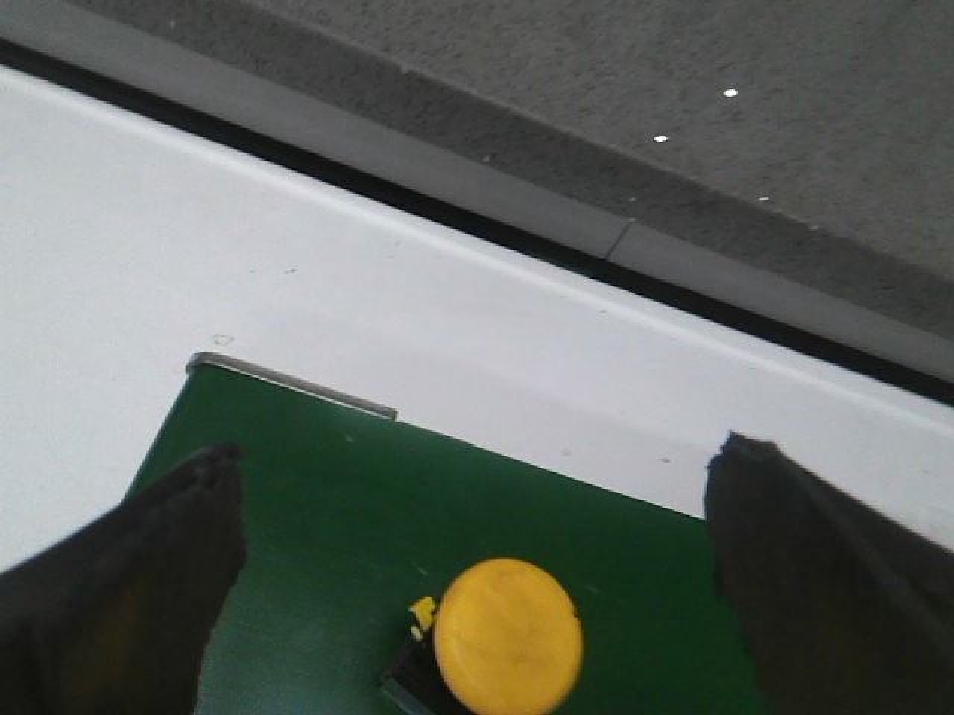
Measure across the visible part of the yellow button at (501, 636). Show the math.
Actual span ~ 3.8 cm
Endpoints: (434, 636), (582, 636)
Span in the image = 582 - 434 = 148 px
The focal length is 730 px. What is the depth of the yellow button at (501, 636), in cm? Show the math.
Depth = focal length * actual span / span in the image = 730 * 3.8 / 148 = 18.7 cm
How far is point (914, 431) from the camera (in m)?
0.44
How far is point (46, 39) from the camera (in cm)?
39.4
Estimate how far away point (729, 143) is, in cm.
38.4
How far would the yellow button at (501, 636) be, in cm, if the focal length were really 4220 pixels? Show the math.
Depth = focal length * actual span / span in the image = 4220 * 3.8 / 148 = 108.4 cm
